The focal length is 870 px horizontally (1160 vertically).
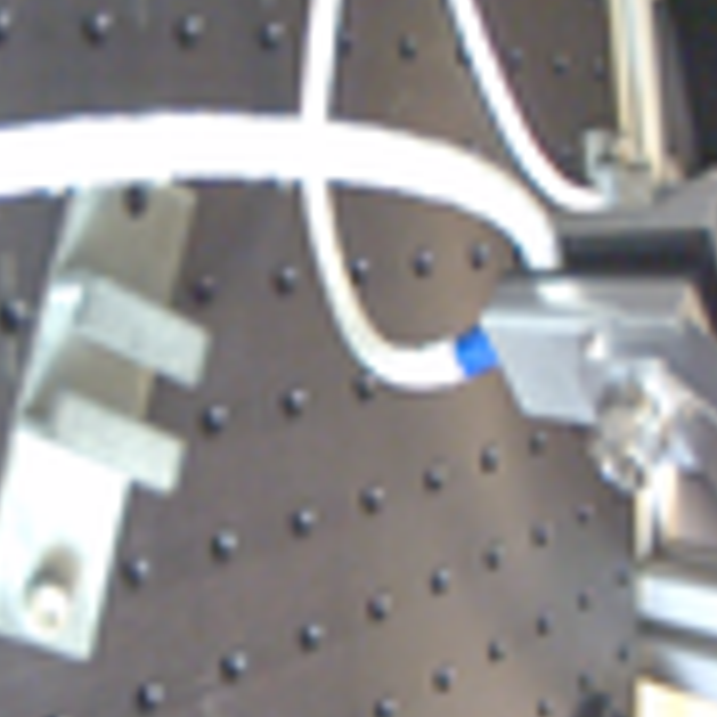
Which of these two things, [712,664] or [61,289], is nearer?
[61,289]

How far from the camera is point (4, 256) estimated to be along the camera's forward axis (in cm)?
19.4

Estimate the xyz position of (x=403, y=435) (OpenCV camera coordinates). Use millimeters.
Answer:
(14, 18, 271)

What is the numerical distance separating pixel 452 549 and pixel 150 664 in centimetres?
10.9

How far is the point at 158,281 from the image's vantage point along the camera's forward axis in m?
0.217

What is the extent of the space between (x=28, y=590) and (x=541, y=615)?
0.191 meters

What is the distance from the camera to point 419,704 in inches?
10.89

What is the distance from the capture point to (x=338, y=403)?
255 mm

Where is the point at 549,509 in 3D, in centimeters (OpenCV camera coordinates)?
(7.1, 4.2, 31.5)

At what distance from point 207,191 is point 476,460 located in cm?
11.8

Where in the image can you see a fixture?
(85, 403)

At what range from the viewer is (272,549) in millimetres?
242

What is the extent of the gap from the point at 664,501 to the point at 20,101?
0.972ft

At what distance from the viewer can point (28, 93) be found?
19.7 centimetres

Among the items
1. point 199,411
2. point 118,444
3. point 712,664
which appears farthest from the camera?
point 712,664

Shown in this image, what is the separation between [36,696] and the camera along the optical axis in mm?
199

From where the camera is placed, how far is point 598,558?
1.099 ft

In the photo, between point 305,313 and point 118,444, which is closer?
point 118,444
